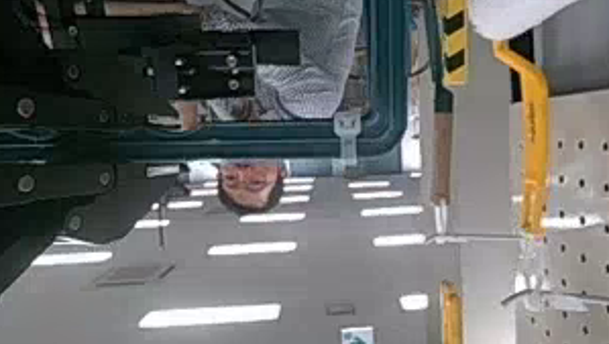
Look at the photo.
The surface at (396, 283) and the surface at (314, 306) sit about 0.63 m from each other.
The segment joining the surface at (355, 251) and the surface at (398, 265) has a length of 0.38 m.
Between the surface at (78, 271) and the surface at (396, 283), the one closer to the camera is the surface at (396, 283).
The distance from the surface at (78, 271) to the surface at (165, 312) is 0.90 m.
From where the picture was taken, the surface at (398, 265) is about 3.45 m away.
